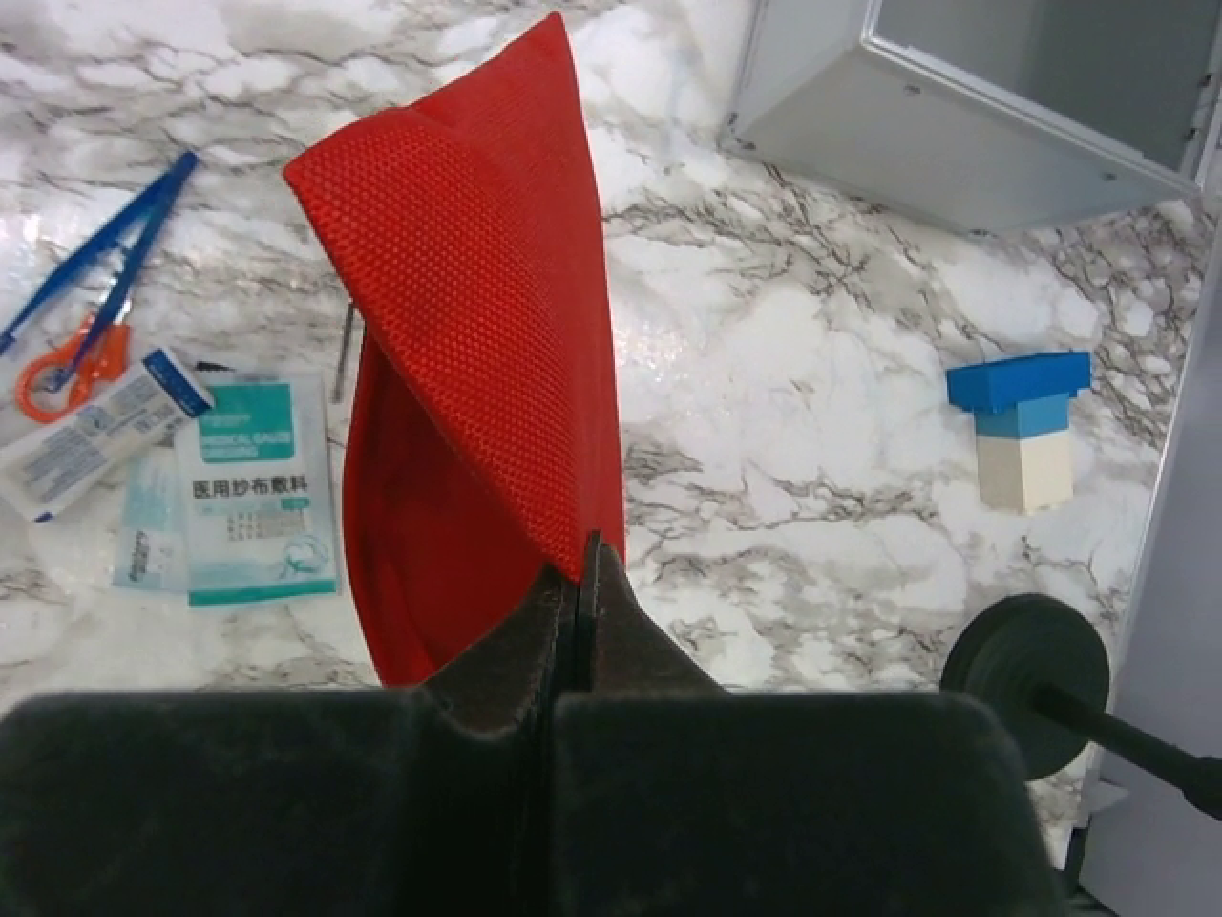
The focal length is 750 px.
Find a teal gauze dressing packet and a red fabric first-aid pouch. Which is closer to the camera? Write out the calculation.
Teal gauze dressing packet: pixel (256, 505), depth ≈ 31.2 cm
Red fabric first-aid pouch: pixel (451, 205), depth ≈ 10.8 cm
Comparison: 10.8 < 31.2
Closer: red fabric first-aid pouch
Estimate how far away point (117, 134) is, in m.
0.290
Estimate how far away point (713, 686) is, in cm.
8.1
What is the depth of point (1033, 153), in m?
0.285
